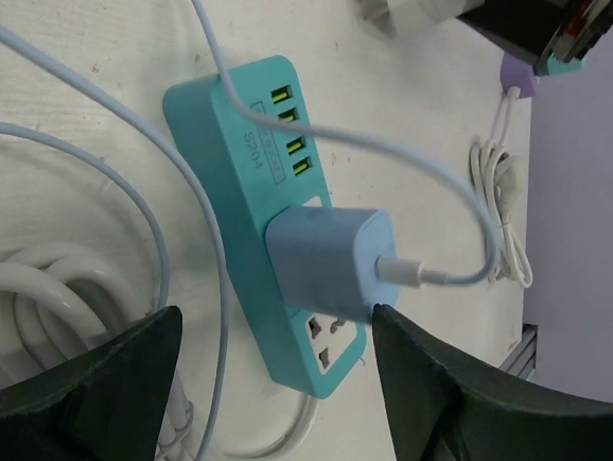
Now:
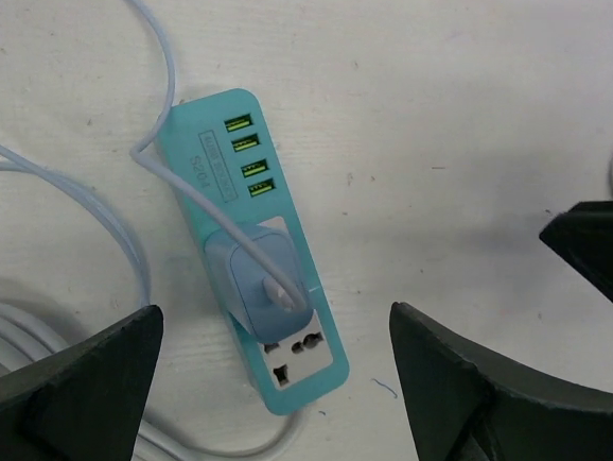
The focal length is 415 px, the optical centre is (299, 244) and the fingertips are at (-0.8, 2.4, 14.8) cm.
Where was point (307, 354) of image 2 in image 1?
[339, 332]
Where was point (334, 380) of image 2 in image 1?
[355, 355]
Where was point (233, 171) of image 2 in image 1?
[281, 149]
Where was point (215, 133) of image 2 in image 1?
[264, 105]
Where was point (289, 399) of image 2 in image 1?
[328, 382]
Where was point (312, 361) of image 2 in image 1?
[343, 339]
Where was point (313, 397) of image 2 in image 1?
[342, 377]
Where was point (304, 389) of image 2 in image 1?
[338, 369]
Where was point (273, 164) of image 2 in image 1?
[308, 141]
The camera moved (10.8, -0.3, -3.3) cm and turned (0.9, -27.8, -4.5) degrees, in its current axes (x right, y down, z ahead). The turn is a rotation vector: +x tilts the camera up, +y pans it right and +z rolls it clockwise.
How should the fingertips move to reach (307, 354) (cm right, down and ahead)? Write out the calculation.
Match in image 1: (339, 332)
Lens distortion: small
With the camera's turn undone = (339, 332) rotated by (-0.9, 27.8, 4.5) degrees = (562, 368)
Disparity in x = 562 - 307 = 255 px
Pixels from centre = 562 - 299 = 263 px
Depth = (focal length × move right - pixels from centre × move ahead) / disparity = (415 × 10.8 - 263 × (-3.3)) / 255 = (4482 - (-867.9)) / 255 = 5349.9 / 255 = 21.0 cm
Right of the camera = (x - centre x) × depth / focal length = (307 - 299) × 21.0 / 415 = 0.4 cm
Down from the camera = (y - centre y) × depth / focal length = (354 - 244) × 21.0 / 415 = 5.6 cm
From the fingertips = (right, down, depth) - fingertips = (0.4, 5.6, 21.0) - (-0.8, 2.4, 14.8) = (1.2, 3.2, 6.2) cm
Between the fingers? no
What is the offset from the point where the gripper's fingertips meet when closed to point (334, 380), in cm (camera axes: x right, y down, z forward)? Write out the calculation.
Match in image 1: (355, 355)
Lens distortion: small
With the camera's turn undone = (355, 355) rotated by (-0.9, 27.8, 4.5) degrees = (583, 400)
Disparity in x = 583 - 334 = 249 px
Pixels from centre = 583 - 299 = 284 px
Depth = (focal length × move right - pixels from centre × move ahead) / disparity = (415 × 10.8 - 284 × (-3.3)) / 249 = (4482 - (-937.2)) / 249 = 5419.2 / 249 = 21.8 cm
Right of the camera = (x - centre x) × depth / focal length = (334 - 299) × 21.8 / 415 = 1.8 cm
Down from the camera = (y - centre y) × depth / focal length = (380 - 244) × 21.8 / 415 = 7.1 cm
From the fingertips = (right, down, depth) - fingertips = (1.8, 7.1, 21.8) - (-0.8, 2.4, 14.8) = (2.6, 4.7, 7.0) cm
Between the fingers? no
